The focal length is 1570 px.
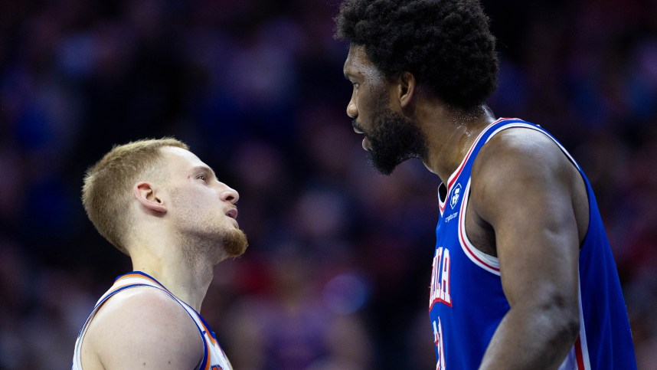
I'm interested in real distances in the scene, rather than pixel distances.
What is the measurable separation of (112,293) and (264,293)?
868 cm

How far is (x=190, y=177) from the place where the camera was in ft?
26.1

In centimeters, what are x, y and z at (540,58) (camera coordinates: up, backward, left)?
(152, -1897, -256)

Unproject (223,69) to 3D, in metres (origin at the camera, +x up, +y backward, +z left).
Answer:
(1.40, -19.11, 1.28)

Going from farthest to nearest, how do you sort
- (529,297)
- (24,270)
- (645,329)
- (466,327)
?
(24,270) > (645,329) > (466,327) > (529,297)

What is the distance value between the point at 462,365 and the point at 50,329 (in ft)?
33.4

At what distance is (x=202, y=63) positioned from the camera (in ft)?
62.3

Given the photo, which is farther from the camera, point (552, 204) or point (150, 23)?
point (150, 23)

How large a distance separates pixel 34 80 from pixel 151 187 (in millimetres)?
10542

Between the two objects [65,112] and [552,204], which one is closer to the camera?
[552,204]

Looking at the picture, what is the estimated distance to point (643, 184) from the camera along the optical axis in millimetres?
16281

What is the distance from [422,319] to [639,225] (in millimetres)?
2341

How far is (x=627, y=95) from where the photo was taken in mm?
17953

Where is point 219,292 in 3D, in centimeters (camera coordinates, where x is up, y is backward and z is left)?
(-106, -1560, 108)

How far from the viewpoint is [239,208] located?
669 inches

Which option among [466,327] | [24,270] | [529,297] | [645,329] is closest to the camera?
[529,297]

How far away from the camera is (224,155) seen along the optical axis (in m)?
17.7

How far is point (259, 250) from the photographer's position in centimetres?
1619

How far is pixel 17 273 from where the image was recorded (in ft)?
52.7

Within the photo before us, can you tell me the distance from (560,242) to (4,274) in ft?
38.7

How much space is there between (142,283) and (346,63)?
4.33 ft

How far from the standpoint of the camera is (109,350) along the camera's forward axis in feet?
20.2
